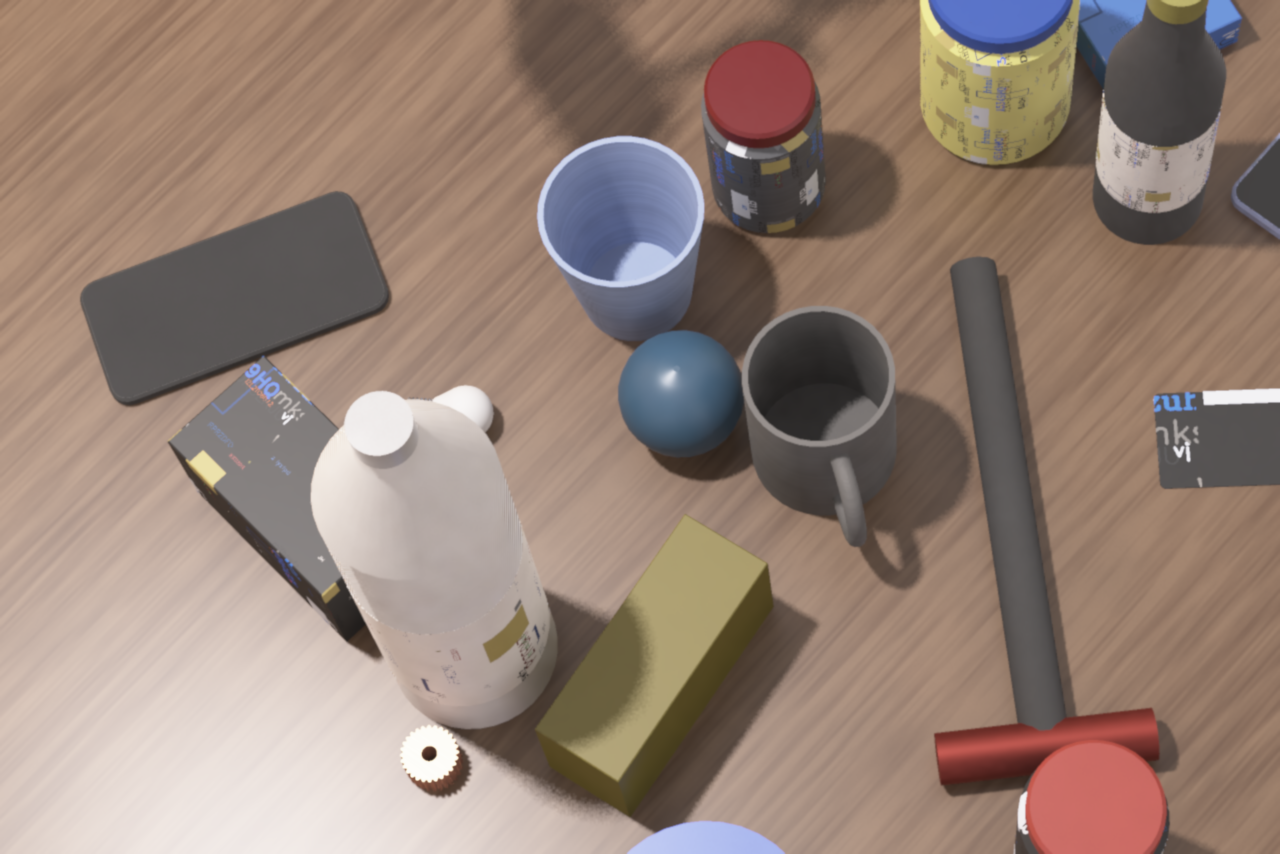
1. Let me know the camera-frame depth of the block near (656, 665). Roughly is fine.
5 ft
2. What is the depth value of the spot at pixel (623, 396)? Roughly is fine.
5 ft
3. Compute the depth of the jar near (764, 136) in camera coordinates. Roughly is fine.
5 ft
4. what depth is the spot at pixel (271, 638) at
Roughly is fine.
5 ft
